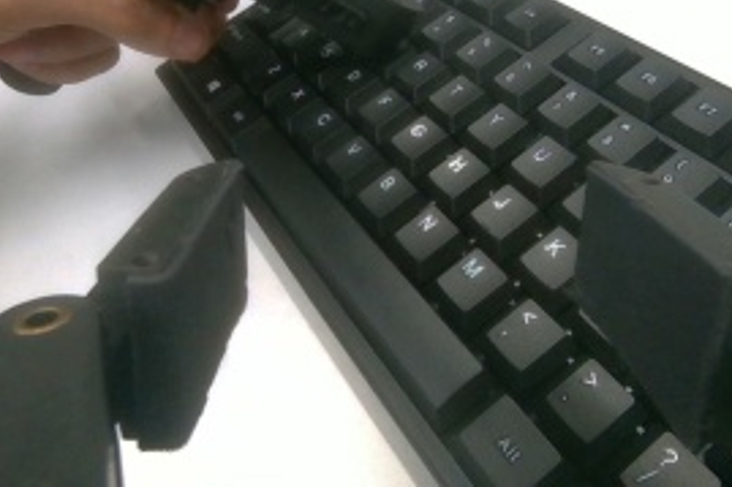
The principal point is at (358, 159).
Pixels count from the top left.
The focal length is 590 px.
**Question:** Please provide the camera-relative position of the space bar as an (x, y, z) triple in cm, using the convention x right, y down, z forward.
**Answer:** (1.8, 4.9, 13.8)

